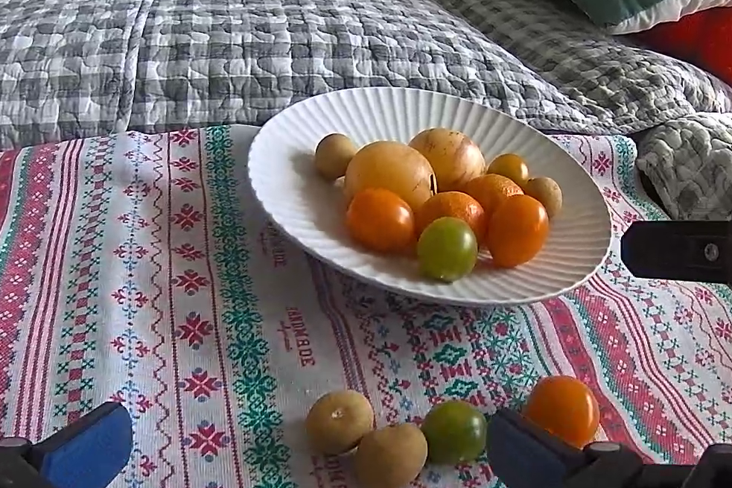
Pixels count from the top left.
Prompt: If the photo were rotated 90 degrees clockwise, which would be further left: the orange tomato @ [377, 214] or the tan round fruit @ [390, 457]?
Response: The tan round fruit.

Prompt: If objects in the photo were listed from top to bottom, which of the orange tomato @ [377, 214] or the green tomato @ [456, 426] would come earlier?
Response: The orange tomato.

